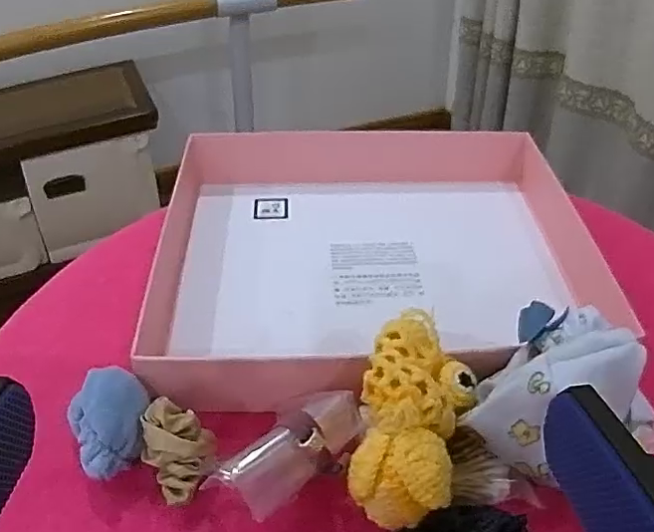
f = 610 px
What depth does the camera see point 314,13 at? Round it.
Roughly 67 inches.
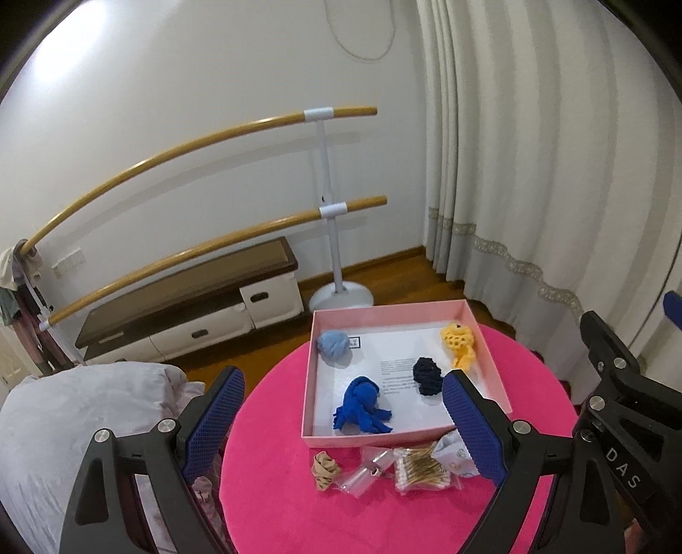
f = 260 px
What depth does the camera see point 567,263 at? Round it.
Roughly 32 inches.
